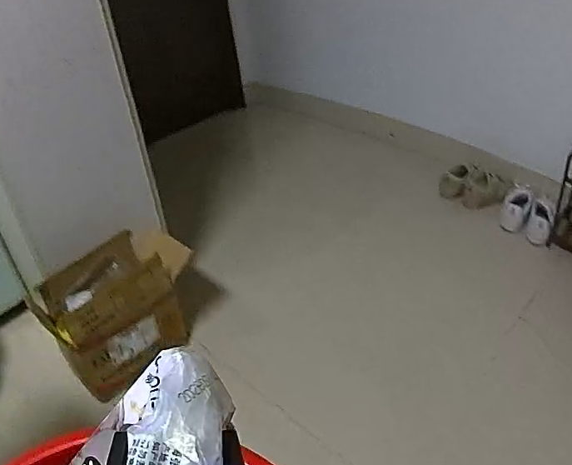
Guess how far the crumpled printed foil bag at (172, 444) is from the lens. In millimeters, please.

101

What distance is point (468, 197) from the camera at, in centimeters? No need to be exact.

157

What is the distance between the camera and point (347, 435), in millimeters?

958

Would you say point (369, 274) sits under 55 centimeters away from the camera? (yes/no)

no

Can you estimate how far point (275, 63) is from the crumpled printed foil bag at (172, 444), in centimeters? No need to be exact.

228

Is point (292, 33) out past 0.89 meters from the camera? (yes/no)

yes

